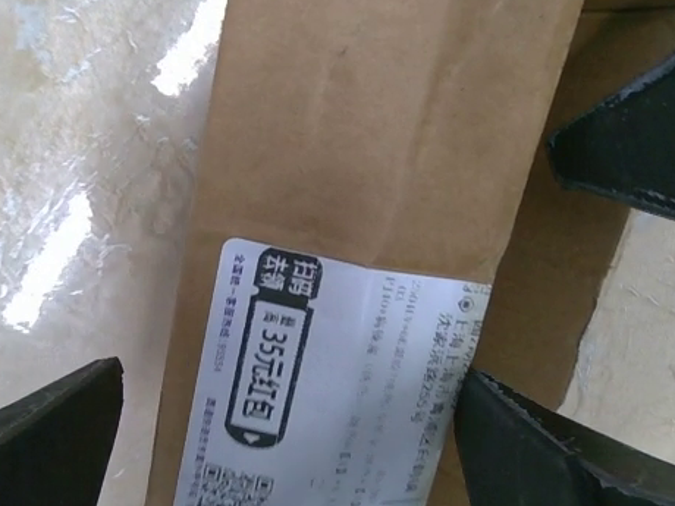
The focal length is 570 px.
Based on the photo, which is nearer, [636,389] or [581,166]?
[581,166]

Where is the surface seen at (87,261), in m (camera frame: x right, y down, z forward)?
(-0.082, 0.003, 0.183)

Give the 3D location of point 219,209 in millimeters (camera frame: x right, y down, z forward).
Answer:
(-23, -9, 113)

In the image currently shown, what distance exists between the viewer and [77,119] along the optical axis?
17.3 centimetres

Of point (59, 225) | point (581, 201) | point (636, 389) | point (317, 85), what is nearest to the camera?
point (317, 85)

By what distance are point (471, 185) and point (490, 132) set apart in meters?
0.011

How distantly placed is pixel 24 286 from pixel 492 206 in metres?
0.148

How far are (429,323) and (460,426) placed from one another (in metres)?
0.033

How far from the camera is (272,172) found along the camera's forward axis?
11.2cm

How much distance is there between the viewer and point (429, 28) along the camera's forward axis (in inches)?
4.31

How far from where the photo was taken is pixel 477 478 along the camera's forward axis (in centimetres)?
12.2

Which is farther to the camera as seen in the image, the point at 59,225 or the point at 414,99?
the point at 59,225

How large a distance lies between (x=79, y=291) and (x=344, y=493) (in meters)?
0.113

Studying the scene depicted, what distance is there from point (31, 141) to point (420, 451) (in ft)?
0.472

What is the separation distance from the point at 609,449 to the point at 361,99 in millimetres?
74

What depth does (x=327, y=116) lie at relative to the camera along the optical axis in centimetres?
11.1

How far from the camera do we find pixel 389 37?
0.109m

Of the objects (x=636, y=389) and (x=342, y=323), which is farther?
(x=636, y=389)

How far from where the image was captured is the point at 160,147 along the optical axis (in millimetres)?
180

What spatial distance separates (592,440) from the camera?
93mm

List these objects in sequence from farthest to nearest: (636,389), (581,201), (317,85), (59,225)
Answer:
(636,389), (59,225), (581,201), (317,85)

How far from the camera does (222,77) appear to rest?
0.356 feet

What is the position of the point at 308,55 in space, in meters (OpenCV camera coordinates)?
(-0.005, -0.037, 0.108)
